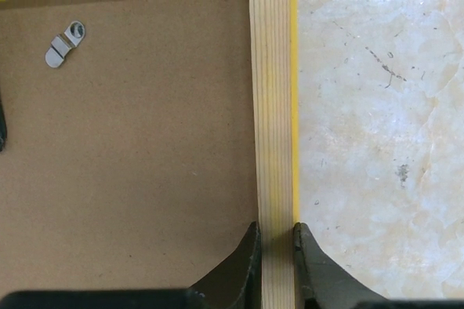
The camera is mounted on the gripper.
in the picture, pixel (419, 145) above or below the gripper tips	above
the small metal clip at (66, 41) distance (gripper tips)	0.14m
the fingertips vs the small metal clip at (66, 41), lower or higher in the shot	lower
